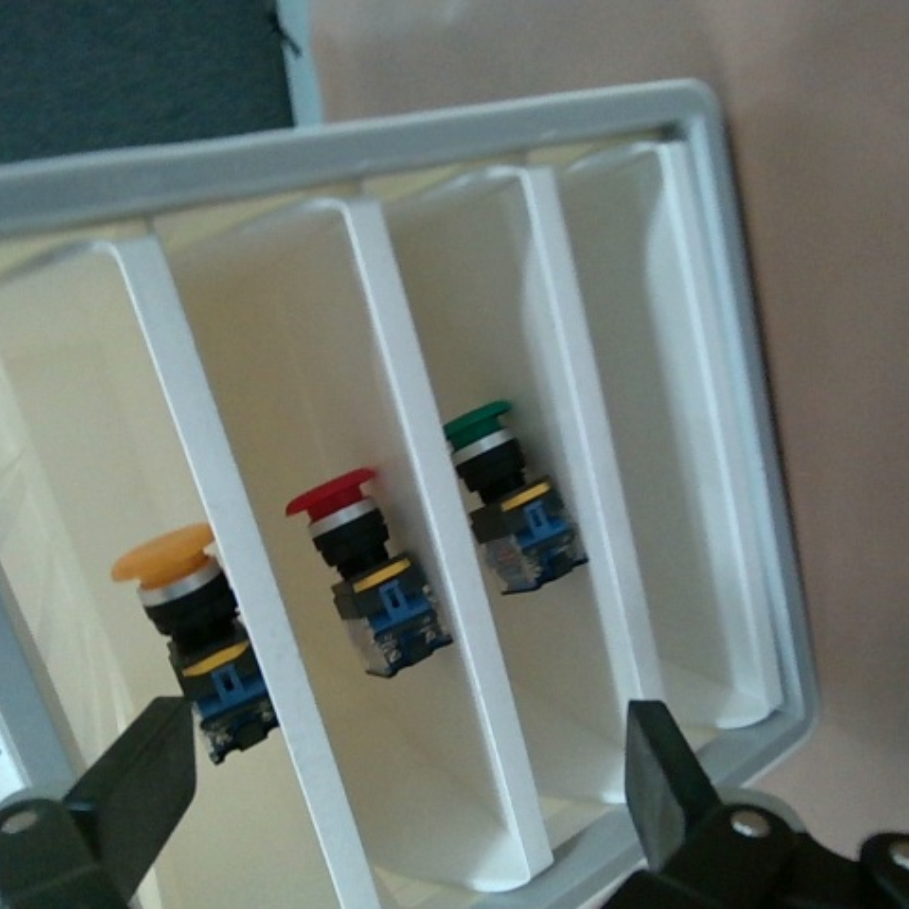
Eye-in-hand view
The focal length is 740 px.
gripper line-up move for the orange-yellow button at (186, 606) ... left: 8.4 cm, up: 0.4 cm
remaining stroke from the gripper tips to the orange-yellow button at (186, 606) ... 9.2 cm
